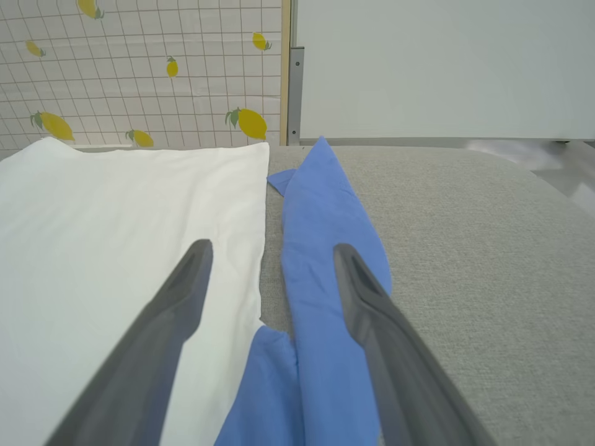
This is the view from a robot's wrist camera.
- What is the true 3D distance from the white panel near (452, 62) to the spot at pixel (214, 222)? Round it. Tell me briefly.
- Approximately 41 inches.
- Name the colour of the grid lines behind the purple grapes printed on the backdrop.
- The printed fruits on the backdrop are yellow lemons, not purple grapes, and the grid lines behind them are brownish.
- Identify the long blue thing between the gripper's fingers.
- It is a piece of blue cloth, lying partly folded on the grey surface.
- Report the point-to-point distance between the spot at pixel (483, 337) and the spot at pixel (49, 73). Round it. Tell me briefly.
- Just about 42 inches.
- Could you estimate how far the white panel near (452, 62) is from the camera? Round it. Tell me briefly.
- The camera is 39 inches from the white panel near (452, 62).
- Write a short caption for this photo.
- Gripper above cloths on a grey surface
